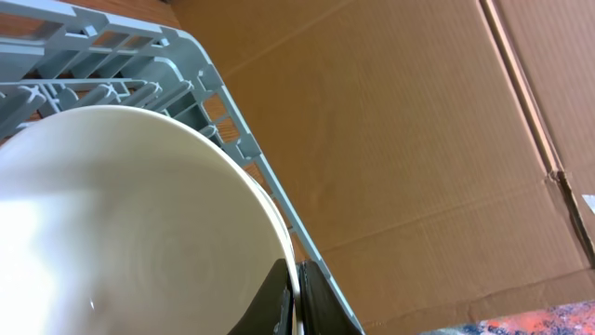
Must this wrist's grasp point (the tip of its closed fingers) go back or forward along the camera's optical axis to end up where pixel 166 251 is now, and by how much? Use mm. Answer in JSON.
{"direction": "forward", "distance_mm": 44}

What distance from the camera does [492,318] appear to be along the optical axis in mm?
513

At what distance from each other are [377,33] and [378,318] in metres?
0.507

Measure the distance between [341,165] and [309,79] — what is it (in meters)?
0.154

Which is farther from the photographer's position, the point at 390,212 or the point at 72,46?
the point at 390,212

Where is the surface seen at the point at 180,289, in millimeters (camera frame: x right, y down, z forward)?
(-53, 57, 139)

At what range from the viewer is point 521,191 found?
457 millimetres

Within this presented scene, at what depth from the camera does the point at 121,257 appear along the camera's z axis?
13.7 cm

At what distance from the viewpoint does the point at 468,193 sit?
0.476 metres

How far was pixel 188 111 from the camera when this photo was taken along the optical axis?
1.199 ft

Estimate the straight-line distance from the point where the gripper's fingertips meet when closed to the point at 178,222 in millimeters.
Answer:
66

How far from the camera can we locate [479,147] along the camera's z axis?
1.502 ft

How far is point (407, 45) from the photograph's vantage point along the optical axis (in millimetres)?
454

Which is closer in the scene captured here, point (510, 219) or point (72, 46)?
point (72, 46)

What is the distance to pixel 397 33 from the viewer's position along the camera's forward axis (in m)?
0.454

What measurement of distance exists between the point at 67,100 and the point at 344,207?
0.419 metres

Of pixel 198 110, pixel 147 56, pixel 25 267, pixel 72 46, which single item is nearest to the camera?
pixel 25 267

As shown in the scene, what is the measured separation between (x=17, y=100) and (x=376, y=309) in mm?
591

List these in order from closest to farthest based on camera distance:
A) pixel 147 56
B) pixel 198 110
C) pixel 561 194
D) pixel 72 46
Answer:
1. pixel 72 46
2. pixel 147 56
3. pixel 198 110
4. pixel 561 194

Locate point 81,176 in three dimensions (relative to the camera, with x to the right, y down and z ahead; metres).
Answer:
(-0.088, 0.004, 0.123)

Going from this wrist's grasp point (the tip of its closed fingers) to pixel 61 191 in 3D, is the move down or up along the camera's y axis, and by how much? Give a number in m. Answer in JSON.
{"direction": "up", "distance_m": 0.025}

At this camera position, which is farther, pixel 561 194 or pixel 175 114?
pixel 561 194

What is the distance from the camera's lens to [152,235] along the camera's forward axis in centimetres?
13.8

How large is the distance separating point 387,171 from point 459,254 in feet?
0.608

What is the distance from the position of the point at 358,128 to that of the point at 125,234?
1.361ft

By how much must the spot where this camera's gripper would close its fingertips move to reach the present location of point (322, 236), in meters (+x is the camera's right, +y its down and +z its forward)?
(0.051, 0.095, 0.462)

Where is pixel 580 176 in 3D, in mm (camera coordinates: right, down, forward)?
(415, 15, 434)
